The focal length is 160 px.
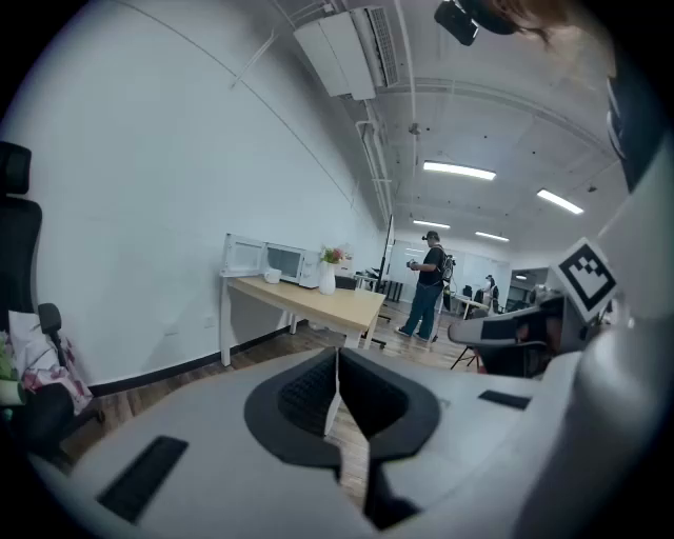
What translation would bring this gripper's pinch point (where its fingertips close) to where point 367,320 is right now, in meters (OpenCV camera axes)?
(0.122, 0.167, 0.549)

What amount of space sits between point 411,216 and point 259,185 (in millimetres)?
5379

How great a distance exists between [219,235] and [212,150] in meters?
0.579

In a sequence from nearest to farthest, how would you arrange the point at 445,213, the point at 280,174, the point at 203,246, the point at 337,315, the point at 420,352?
the point at 337,315 < the point at 203,246 < the point at 280,174 < the point at 420,352 < the point at 445,213

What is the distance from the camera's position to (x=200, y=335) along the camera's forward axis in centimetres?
89.6

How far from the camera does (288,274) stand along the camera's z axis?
45.79 inches

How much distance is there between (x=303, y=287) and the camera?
3.547 ft

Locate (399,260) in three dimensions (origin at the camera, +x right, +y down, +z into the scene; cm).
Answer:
(213.5, -30.5, 517.5)

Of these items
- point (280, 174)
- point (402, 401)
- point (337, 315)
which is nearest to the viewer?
point (402, 401)

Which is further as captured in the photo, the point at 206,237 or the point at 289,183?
the point at 289,183

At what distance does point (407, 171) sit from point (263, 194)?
3932mm

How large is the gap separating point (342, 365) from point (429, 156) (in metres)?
4.052

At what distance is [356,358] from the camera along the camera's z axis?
8.9 centimetres

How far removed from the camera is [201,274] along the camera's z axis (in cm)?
87.7

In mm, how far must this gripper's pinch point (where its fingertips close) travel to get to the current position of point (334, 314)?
569

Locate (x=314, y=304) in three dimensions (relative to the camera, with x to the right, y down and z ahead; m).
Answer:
(-0.105, 0.167, 0.737)

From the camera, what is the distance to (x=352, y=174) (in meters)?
2.814

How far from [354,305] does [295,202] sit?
1307 mm

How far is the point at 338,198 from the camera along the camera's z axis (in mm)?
2494

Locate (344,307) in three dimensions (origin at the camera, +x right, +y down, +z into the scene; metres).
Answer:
(0.042, 0.197, 0.800)

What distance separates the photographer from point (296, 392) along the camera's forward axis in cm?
6.6

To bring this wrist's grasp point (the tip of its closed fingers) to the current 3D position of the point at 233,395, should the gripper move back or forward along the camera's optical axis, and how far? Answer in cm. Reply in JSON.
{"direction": "back", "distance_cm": 6.0}

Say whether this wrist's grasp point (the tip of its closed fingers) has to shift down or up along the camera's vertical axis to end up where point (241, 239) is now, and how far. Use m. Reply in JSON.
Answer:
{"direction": "up", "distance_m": 0.237}

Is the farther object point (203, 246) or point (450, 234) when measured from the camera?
point (450, 234)

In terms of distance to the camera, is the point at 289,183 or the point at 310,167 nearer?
the point at 289,183

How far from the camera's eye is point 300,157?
1.491m

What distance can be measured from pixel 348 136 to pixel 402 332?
367.8 centimetres
